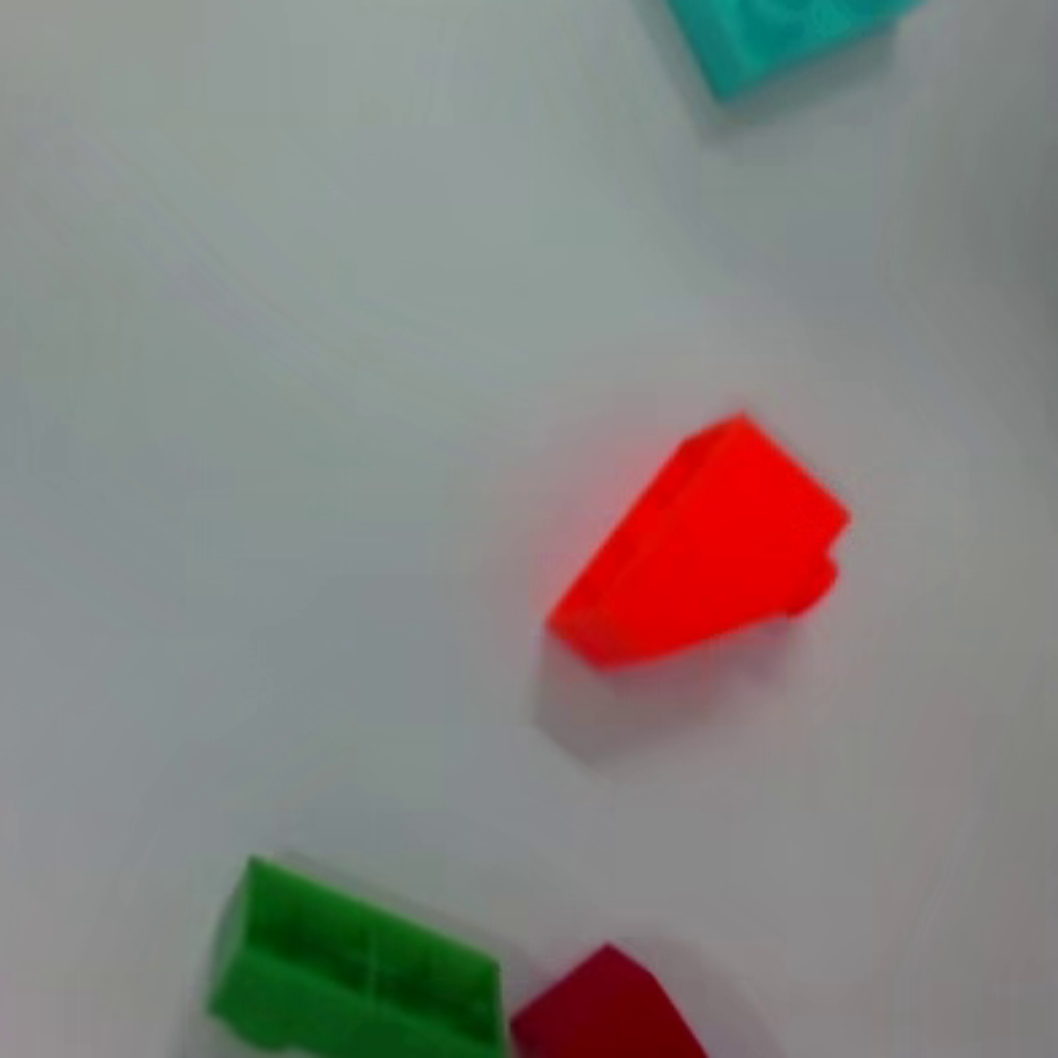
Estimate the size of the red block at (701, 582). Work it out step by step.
Real size ≈ 3.1 cm
Opposite edges: (638, 663), (796, 463)
Size in pixels = √((796 − 638)² + (663 − 463)²) = 255 px
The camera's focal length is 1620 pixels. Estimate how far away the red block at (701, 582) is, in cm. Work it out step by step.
Distance from the camera = focal length × real size / size in pixels = 1620 × 3.1 / 255 = 19.7 cm
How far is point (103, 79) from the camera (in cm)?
19.9
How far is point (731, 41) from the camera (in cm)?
21.2
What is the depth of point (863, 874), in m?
0.203
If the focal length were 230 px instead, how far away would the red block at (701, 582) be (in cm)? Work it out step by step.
Distance from the camera = focal length × real size / size in pixels = 230 × 3.1 / 255 = 2.8 cm
